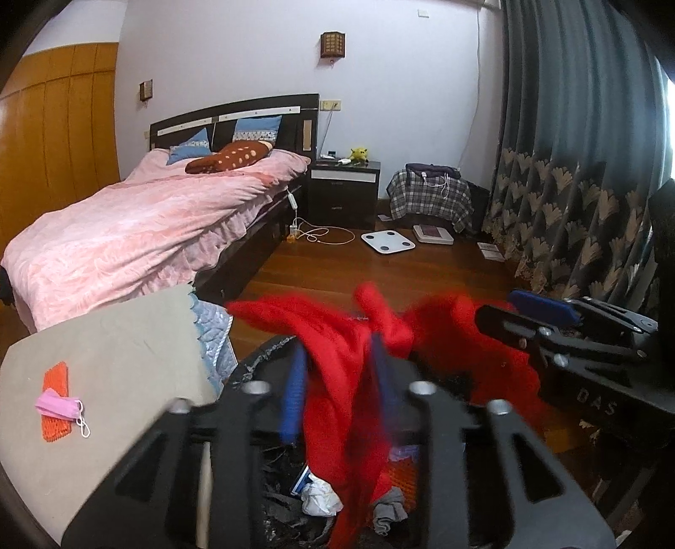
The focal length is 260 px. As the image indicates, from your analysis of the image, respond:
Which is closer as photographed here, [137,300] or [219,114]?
[137,300]

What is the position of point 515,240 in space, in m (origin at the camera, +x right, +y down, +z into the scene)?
(1.118, -0.230, 1.367)

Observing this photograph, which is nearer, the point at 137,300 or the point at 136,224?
the point at 137,300

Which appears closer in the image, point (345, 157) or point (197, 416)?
point (197, 416)

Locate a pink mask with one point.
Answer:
(57,406)

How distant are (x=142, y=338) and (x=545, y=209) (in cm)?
162.1

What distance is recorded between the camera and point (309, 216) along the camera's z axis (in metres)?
1.912

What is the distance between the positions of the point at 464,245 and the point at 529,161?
0.804m

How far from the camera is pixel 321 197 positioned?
1812mm

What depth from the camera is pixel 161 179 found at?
137.6 cm

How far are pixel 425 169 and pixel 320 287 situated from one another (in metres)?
1.205

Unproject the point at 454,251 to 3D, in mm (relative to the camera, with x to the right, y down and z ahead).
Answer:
(804, -179, 1680)

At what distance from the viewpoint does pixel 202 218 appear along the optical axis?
881 mm

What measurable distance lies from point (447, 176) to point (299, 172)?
3.575 feet

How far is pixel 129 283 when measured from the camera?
543 mm

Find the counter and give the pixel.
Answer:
(114, 346)

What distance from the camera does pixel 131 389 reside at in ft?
0.749

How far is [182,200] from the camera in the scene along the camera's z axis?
0.858m

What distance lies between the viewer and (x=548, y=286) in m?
0.988
